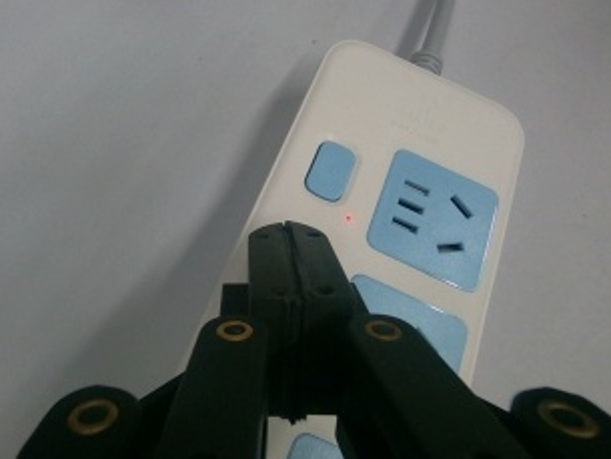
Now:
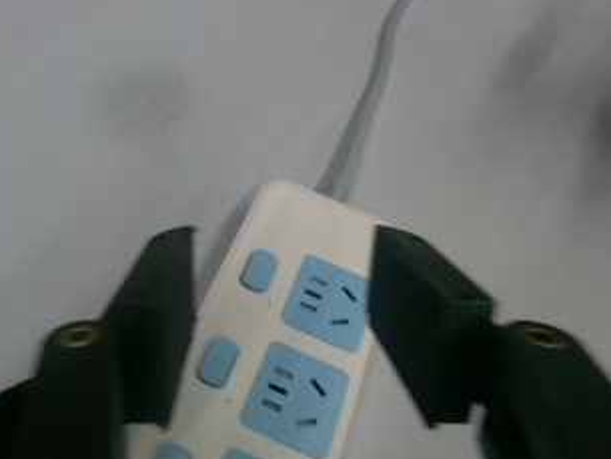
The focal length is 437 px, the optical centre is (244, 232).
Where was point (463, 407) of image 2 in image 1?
on the gripper
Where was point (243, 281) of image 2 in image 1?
[308, 185]
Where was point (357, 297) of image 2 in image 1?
[473, 212]
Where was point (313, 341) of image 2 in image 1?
[413, 274]
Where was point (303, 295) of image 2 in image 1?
[396, 208]
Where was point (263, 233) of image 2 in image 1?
[333, 117]
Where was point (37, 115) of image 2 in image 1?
out of view
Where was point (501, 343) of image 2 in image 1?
on the gripper
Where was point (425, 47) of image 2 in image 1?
out of view
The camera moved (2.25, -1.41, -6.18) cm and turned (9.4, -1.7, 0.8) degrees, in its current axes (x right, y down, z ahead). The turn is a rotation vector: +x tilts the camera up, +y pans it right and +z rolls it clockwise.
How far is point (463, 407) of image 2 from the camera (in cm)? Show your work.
Match in image 1: it moves with the camera, so can't triangulate
Estimated depth ~ 7.5 cm
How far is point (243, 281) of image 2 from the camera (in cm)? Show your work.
Match in image 1: (308, 185)
Lens distortion: small
With the camera's turn undone = (308, 185) rotated by (-9.4, 1.7, -0.8) degrees = (321, 256)
Disparity in x = 321 - 243 = 78 px
Pixels from centre = 321 - 244 = 77 px
Depth = (focal length * move right - pixels from centre * move ahead) / disparity = (437 * 2.25 - 77 * (-6.18)) / 78 = (983.25 - (-475.86)) / 78 = 1459.11 / 78 = 18.7 cm
